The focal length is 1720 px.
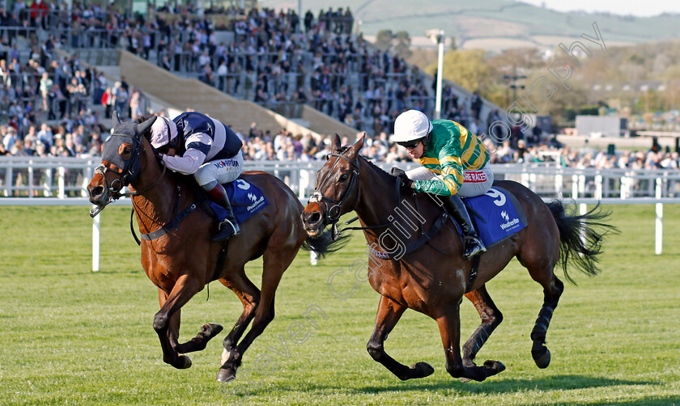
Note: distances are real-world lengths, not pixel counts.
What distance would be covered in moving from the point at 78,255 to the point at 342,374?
461 inches

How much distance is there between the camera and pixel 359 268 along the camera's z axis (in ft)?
69.3

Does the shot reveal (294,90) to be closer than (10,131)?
No

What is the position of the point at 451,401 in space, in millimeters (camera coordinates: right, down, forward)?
(749, 1337, 11570)

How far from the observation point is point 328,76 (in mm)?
57781

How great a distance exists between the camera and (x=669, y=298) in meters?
20.5

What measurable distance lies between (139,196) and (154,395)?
4.34ft

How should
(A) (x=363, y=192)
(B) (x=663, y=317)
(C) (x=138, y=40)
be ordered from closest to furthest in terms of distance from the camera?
(A) (x=363, y=192) < (B) (x=663, y=317) < (C) (x=138, y=40)

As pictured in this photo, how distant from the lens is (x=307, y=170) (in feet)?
86.0

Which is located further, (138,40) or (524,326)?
(138,40)

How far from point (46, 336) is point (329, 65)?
4494 centimetres

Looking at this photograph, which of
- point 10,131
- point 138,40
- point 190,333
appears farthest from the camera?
point 138,40

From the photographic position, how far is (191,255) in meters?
11.6

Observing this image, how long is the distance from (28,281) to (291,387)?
8812mm

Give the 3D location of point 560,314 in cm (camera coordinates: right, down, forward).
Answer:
(240, 121, 1869)

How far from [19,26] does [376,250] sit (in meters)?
36.9

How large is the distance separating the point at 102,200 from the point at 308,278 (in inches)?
452

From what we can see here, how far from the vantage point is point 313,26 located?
64.9 metres

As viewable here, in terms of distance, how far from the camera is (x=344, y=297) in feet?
64.8

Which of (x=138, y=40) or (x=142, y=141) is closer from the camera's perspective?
(x=142, y=141)

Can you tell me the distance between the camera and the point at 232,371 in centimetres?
1216

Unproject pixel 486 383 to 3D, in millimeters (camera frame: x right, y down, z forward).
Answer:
(1100, 1361, 12945)

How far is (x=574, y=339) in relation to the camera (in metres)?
16.2
